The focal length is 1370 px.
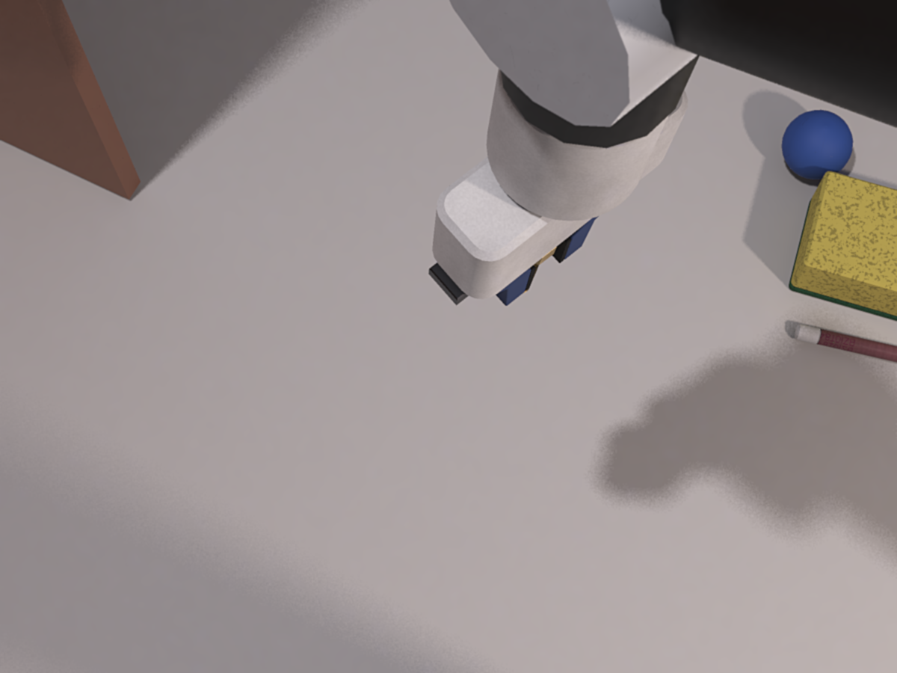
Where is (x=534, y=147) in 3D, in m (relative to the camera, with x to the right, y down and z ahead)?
(0.024, -0.052, 0.379)

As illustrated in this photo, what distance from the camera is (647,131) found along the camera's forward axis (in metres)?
0.364

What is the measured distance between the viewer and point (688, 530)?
784 mm

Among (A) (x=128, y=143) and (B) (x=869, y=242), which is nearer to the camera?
(B) (x=869, y=242)

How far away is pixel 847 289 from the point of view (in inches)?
32.01

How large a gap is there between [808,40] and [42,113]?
624 millimetres

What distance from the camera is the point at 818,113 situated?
0.838 meters

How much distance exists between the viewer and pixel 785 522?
0.786 m

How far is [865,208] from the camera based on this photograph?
2.668ft

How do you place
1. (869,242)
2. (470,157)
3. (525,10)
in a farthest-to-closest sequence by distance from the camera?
(470,157) > (869,242) > (525,10)

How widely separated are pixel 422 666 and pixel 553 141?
45.3 cm

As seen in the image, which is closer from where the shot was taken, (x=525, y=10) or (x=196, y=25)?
(x=525, y=10)

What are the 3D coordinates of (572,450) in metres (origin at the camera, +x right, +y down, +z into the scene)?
(0.072, 0.066, 0.800)

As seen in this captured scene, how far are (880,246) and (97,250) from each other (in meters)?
0.471

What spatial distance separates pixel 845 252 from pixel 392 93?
300 mm

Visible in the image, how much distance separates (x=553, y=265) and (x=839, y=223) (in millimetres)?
171

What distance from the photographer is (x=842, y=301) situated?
0.830 m

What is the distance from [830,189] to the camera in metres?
0.817

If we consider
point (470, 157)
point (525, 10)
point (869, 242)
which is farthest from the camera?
point (470, 157)

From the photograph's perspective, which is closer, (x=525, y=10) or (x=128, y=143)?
(x=525, y=10)

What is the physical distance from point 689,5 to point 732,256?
0.591 m

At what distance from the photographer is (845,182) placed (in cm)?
81.9

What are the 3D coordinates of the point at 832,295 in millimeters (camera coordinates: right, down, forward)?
(231, -25, 826)
